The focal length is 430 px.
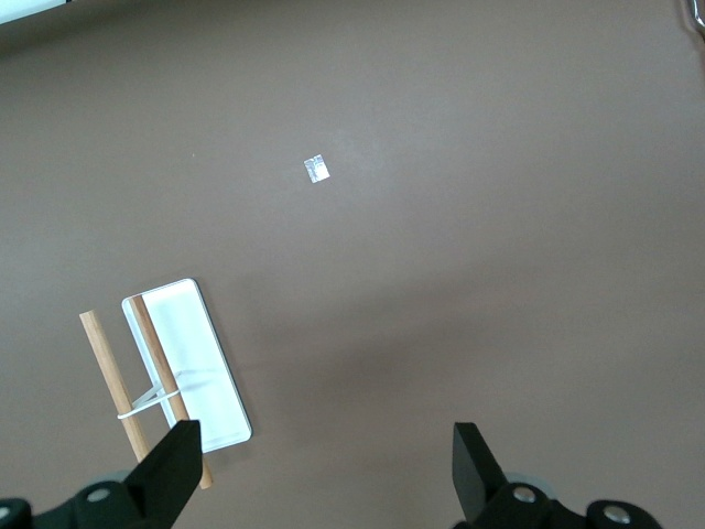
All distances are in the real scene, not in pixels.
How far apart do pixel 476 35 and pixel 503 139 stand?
13.2 cm

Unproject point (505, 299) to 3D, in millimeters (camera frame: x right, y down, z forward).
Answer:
(199, 40, 568)

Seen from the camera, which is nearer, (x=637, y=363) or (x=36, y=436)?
(x=637, y=363)

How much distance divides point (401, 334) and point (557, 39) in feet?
1.390

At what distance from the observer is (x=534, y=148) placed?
0.544 meters

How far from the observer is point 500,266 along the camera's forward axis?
56.3 cm

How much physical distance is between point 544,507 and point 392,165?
49.0 cm

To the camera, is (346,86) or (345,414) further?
(345,414)

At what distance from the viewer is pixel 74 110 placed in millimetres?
554

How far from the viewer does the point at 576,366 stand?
576 millimetres

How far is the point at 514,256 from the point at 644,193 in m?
0.184

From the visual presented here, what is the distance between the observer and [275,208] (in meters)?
0.562

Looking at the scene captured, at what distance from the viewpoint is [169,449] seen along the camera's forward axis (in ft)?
0.417

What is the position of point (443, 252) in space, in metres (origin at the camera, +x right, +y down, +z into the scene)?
(0.115, -0.022, 0.563)

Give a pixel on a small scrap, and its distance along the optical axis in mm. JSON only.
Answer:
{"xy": [315, 169], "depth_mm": 555}

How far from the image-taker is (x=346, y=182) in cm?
55.6

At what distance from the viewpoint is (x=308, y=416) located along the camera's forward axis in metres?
0.595
